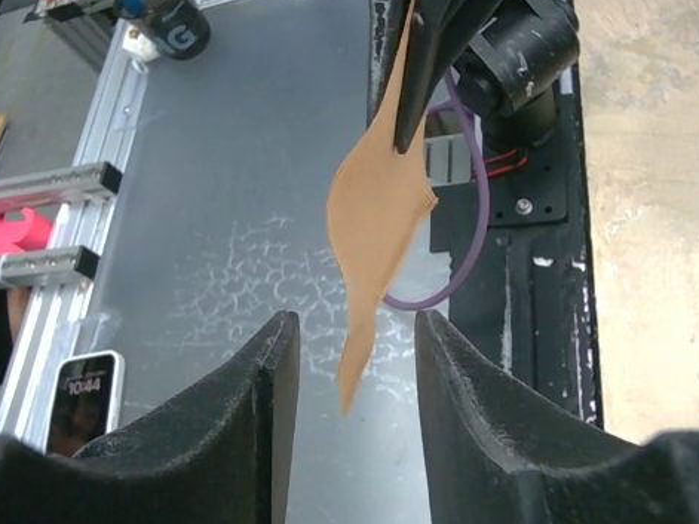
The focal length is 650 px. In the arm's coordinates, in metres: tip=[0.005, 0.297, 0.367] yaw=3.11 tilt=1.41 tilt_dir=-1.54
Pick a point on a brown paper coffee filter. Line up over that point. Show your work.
Brown paper coffee filter: pixel (383, 199)
Going straight down, the gripper lands at: (556, 508)
Offset right in the image ≈ -0.005 m
Offset up in the image ≈ 0.056 m
Image right, in the arm's axes = (cos(yaw), sin(yaw)) = (cos(3.11), sin(3.11)) = (-1.000, 0.032)
Image up, in the arm's axes = (-sin(yaw), cos(yaw)) = (-0.032, -1.000)
Move = offset right × image right + offset up × image up = -0.005 × (-1.000, 0.032) + 0.056 × (-0.032, -1.000) = (0.003, -0.056) m
Target = tip + move = (0.005, 0.297) + (0.003, -0.056) = (0.008, 0.241) m
Distance to move = √(0.003² + (-0.056)²) = 0.056 m
Lined up before the move (within 0.02 m)? 0.056 ≥ 0.02, so no
